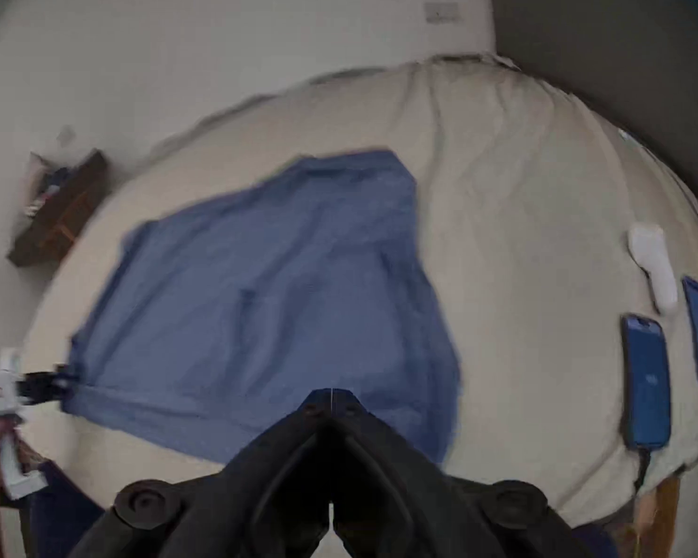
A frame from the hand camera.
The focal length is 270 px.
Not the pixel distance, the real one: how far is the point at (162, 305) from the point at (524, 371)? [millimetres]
482 millimetres
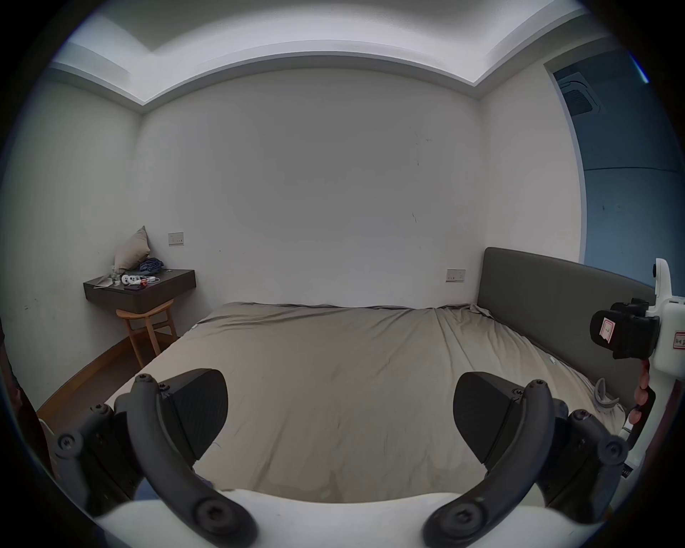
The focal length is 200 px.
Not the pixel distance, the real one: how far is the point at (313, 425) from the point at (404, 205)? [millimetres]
1303 millimetres
